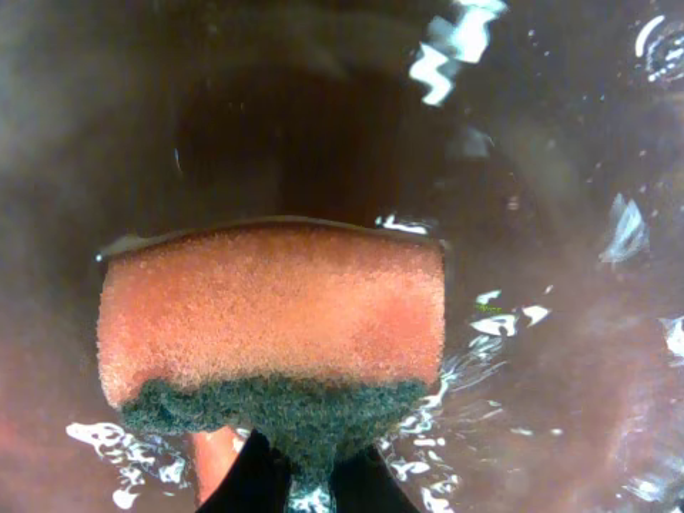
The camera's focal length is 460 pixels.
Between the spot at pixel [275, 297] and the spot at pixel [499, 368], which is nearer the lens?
The spot at pixel [275, 297].
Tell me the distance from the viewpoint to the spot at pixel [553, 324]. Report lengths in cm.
8.9 cm.
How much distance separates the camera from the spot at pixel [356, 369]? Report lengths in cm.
7.2 cm.
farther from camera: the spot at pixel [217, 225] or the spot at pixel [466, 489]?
The spot at pixel [466, 489].
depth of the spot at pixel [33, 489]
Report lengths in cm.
11.0 cm.
